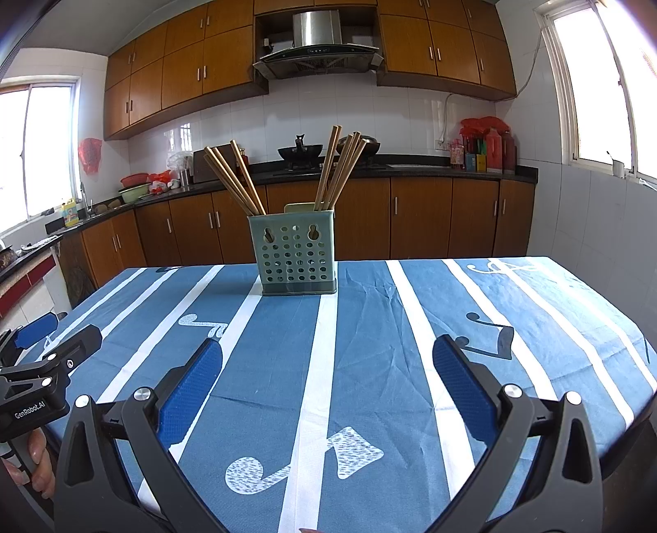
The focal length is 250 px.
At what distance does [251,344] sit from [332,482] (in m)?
0.214

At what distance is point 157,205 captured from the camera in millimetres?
1558

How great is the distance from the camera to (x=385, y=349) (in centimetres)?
30.2

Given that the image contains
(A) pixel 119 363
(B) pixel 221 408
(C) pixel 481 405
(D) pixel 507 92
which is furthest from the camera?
(D) pixel 507 92

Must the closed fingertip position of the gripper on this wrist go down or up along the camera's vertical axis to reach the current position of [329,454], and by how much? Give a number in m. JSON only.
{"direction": "down", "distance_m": 0.129}

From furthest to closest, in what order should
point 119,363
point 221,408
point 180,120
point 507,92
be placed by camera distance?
point 180,120 → point 507,92 → point 119,363 → point 221,408

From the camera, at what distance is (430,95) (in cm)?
167.8

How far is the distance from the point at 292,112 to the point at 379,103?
72.4cm

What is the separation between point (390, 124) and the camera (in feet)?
5.965

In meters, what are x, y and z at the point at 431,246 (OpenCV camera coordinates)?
(0.705, -0.136, 1.629)

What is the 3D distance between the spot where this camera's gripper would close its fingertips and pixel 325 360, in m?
0.180

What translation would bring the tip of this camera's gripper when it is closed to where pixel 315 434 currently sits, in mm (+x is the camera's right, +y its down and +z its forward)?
(-13, 120, 70)

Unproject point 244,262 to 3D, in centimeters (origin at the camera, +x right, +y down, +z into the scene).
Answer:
(-58.6, -3.1, 172.0)

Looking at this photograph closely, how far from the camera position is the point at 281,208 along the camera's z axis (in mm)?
1564

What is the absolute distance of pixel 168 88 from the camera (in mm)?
1356

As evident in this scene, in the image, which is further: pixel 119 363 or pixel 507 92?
pixel 507 92

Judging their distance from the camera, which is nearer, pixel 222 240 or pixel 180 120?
pixel 222 240

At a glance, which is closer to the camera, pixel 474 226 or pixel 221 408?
pixel 221 408

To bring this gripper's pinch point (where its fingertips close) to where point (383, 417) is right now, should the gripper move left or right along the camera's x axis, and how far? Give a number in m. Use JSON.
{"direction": "right", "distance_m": 0.052}

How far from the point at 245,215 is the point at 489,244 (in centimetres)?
173.4

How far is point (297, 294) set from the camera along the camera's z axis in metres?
0.442

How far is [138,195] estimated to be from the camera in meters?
1.806

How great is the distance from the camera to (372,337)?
32.7 centimetres

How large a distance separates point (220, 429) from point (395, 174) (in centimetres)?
153.9

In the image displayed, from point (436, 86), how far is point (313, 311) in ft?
6.926

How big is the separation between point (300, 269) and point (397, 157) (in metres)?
1.858

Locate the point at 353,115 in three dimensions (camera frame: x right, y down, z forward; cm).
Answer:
(20.5, -123.7, 180.6)
